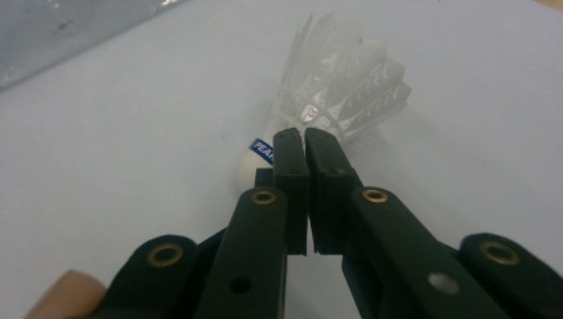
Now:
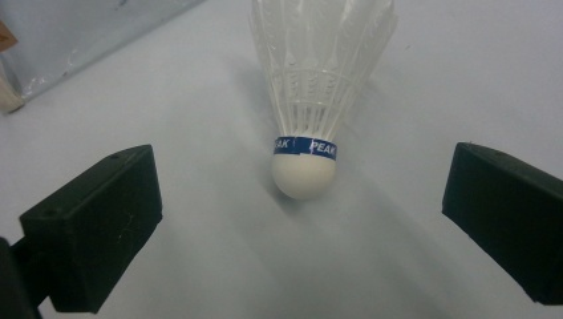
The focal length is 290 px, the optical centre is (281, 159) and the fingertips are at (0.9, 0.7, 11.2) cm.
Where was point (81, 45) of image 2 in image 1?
[18, 63]
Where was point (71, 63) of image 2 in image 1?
[7, 77]
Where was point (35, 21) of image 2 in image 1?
out of view
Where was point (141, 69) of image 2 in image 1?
[75, 82]
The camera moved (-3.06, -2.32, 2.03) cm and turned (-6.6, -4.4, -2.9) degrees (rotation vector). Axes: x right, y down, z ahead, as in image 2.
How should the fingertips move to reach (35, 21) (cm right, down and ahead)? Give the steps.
Match in image 1: out of view, so can't triangulate
Estimated depth ≈ 18.1 cm
Right of the camera ≈ -15.5 cm
Down from the camera ≈ -8.7 cm
Offset = (right, down, depth) − fingertips = (-15.5, -8.7, 18.1) − (0.9, 0.7, 11.2) = (-16.4, -9.4, 6.9) cm
Between the fingers? no
